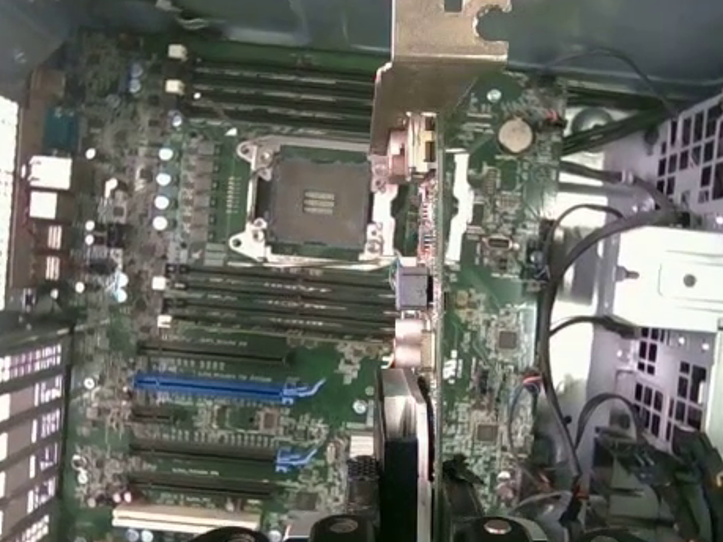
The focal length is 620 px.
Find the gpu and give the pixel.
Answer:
(411, 298)

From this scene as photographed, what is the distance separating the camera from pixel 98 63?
1.244ft

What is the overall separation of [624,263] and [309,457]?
0.21 metres

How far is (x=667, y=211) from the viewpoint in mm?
311

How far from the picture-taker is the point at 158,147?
14.88 inches

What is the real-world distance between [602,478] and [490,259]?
0.453 feet

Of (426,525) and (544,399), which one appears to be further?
(544,399)

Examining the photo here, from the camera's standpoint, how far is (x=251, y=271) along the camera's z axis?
1.234ft

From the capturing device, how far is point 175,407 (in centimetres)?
37.9

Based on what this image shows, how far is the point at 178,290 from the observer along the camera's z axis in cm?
37.4

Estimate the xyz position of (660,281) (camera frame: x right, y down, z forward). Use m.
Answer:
(0.144, 0.005, 0.292)

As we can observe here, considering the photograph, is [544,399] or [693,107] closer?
[693,107]

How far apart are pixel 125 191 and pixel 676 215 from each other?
0.31 metres

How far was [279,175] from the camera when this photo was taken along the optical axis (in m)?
0.38

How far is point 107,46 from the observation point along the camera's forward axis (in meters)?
0.38

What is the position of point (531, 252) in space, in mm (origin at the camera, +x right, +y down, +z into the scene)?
(104, -11, 375)

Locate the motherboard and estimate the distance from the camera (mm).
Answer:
(257,424), 378 mm

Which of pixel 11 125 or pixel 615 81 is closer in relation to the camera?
pixel 11 125

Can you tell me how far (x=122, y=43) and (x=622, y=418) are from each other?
1.258ft
